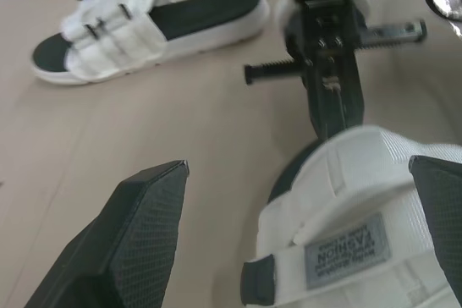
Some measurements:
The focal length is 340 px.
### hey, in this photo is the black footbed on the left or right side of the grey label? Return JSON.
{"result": "left"}

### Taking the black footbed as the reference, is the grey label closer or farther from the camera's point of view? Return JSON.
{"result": "closer"}

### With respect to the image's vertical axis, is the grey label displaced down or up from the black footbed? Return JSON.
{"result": "down"}

